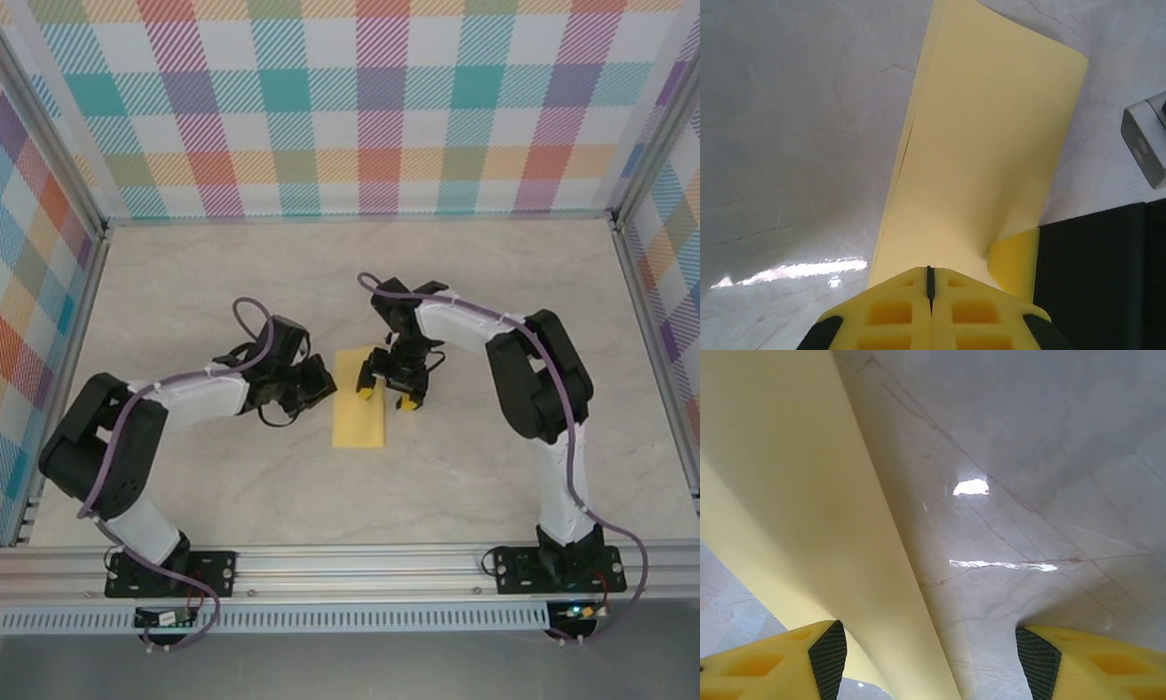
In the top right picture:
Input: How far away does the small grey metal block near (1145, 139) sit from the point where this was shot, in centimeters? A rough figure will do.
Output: 15
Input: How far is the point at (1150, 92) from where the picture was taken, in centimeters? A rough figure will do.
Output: 28
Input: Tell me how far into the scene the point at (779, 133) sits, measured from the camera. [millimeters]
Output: 85
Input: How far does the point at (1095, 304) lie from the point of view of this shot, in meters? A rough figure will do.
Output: 0.10
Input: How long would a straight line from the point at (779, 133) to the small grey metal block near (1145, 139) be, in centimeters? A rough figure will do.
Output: 17
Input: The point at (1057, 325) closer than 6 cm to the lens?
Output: no
